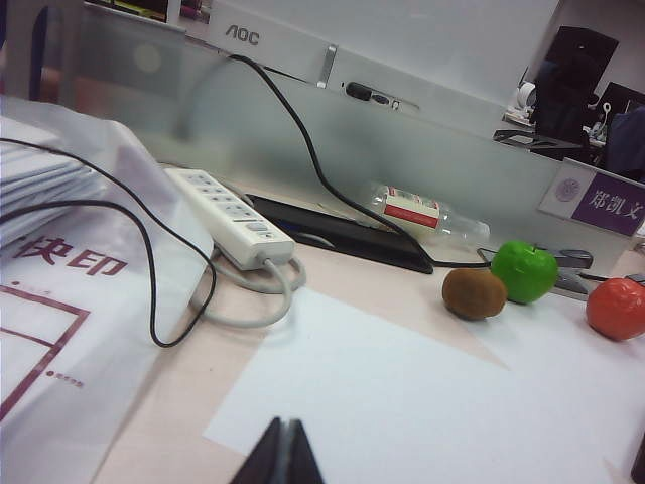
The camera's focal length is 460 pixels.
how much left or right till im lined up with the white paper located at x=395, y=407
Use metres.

right 0.058 metres

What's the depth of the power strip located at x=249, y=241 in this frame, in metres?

~0.435 metres

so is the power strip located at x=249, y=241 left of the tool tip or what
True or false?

true

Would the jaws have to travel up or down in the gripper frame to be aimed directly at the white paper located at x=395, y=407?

down

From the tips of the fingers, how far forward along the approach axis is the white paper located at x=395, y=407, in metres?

~0.188 metres

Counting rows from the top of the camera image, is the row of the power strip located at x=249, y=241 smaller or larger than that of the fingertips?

smaller

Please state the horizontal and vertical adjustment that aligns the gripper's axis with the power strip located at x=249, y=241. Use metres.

left 0.072 metres, then down 0.130 metres

